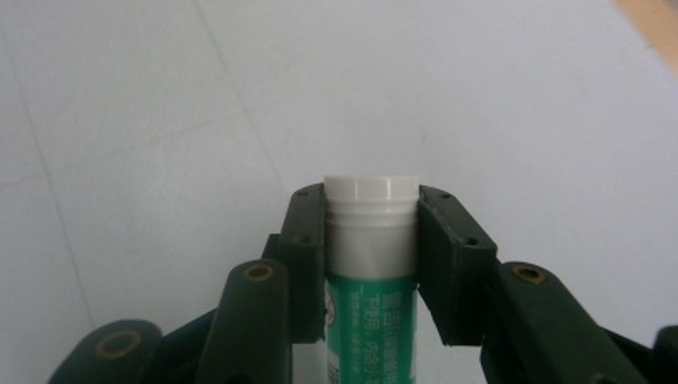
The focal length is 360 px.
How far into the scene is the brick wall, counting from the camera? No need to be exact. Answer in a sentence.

There isn't a brick wall in this view.

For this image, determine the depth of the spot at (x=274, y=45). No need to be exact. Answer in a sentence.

From the lens, the spot at (x=274, y=45) is about 204 mm away.

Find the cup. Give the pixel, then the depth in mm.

I don't see any cup in this image.

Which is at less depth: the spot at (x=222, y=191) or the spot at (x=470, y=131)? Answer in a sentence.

Checking the spot at (x=222, y=191) against the spot at (x=470, y=131), the one with less depth is the spot at (x=222, y=191).

